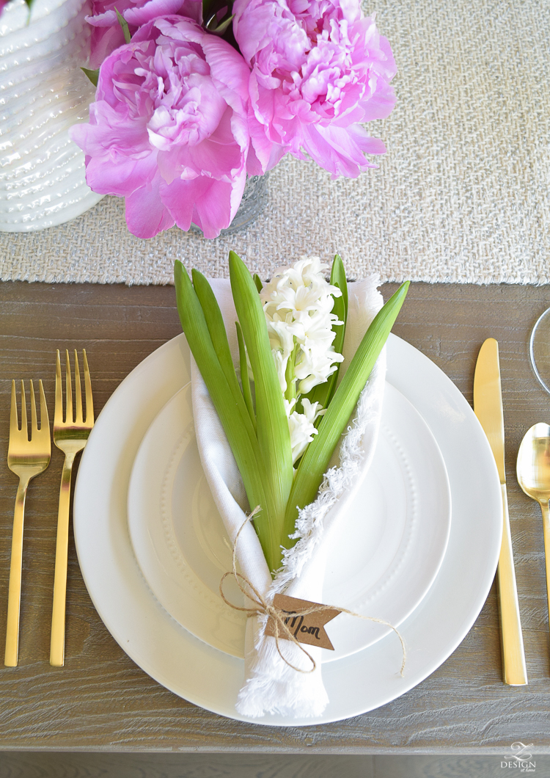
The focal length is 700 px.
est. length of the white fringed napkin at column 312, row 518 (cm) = 25.9
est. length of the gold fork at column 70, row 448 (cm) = 21.2
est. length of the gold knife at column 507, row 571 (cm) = 24.3
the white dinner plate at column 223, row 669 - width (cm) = 26.5
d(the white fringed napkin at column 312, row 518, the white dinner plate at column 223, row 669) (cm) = 10.6
